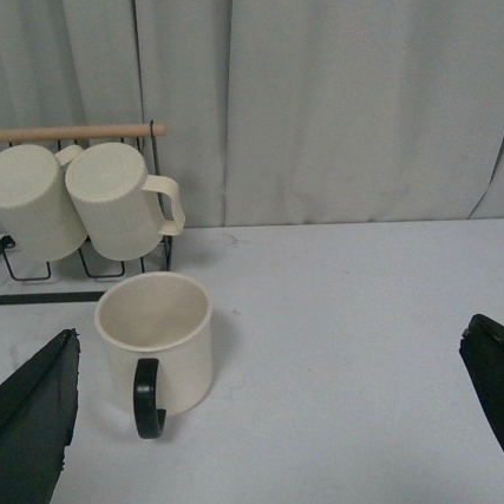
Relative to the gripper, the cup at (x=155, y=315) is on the left.
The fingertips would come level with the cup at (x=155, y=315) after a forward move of 26.3 centimeters.
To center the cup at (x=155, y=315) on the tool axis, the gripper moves 6.4 centimeters left and 22.3 centimeters down.
